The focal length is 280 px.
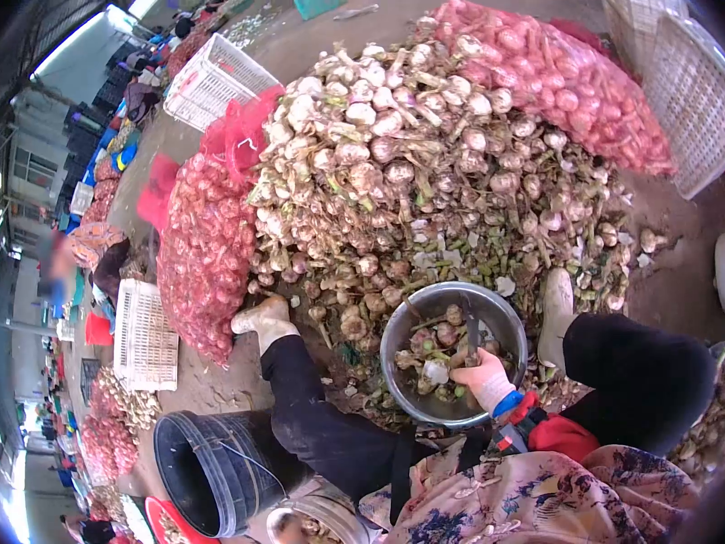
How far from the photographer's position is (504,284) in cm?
61.5

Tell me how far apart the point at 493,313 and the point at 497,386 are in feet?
0.710

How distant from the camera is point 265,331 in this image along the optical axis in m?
0.788

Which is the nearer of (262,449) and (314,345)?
(262,449)

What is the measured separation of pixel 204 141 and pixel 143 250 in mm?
1324

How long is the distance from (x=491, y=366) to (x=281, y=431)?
430 millimetres

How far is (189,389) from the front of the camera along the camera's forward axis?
1.088 m

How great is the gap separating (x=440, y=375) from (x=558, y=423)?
0.311 metres

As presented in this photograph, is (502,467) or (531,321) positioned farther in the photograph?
(531,321)

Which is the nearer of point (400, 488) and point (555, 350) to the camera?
point (400, 488)

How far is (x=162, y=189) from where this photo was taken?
1.054 metres

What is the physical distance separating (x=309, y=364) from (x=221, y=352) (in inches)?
19.06

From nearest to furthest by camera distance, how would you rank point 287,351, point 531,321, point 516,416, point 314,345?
point 516,416, point 531,321, point 287,351, point 314,345

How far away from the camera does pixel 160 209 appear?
1056 mm

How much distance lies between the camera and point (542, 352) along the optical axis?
0.530 metres

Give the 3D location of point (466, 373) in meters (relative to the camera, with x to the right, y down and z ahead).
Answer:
(0.166, 0.162, 0.407)

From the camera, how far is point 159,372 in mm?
1040

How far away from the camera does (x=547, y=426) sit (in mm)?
279

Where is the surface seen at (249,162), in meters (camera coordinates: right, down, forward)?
(-0.330, -0.321, 0.730)

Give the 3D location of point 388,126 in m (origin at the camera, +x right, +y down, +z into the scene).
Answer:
(0.048, -0.272, 0.474)

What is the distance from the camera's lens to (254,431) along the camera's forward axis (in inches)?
24.45

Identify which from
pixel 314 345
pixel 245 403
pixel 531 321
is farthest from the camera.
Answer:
pixel 245 403

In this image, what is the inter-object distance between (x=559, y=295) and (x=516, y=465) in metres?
0.431
